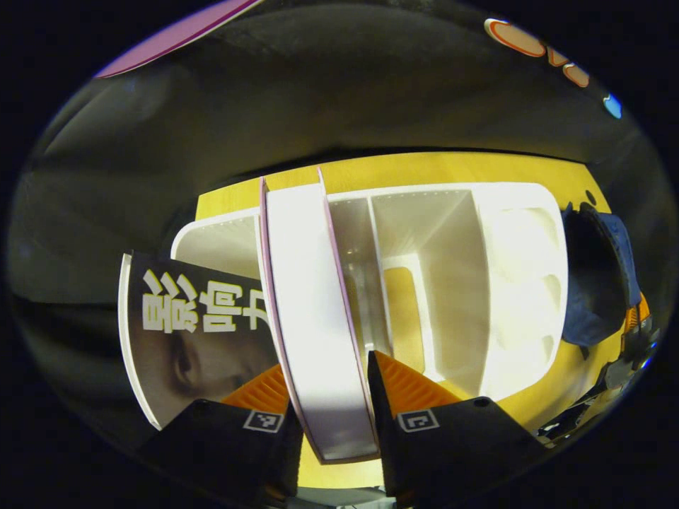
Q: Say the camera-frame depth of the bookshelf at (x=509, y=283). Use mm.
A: 143 millimetres
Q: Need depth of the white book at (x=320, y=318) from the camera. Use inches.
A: 4.1 inches
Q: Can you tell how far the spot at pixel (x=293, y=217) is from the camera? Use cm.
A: 12.0 centimetres
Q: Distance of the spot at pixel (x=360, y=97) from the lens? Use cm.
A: 19.8 centimetres
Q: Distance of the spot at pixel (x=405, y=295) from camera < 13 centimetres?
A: no
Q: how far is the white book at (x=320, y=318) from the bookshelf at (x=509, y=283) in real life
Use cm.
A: 15.1 centimetres
